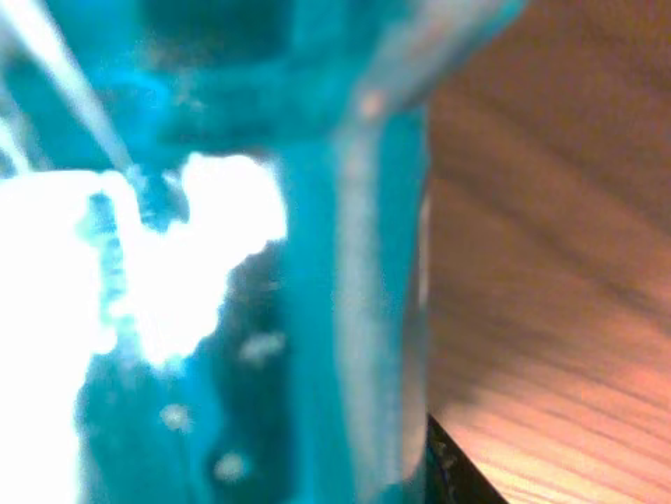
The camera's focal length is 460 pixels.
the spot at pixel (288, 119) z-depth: 0.076 meters
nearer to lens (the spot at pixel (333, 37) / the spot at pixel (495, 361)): the spot at pixel (333, 37)
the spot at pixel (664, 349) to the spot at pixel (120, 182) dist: 0.113 meters
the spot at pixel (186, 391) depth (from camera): 0.089 meters
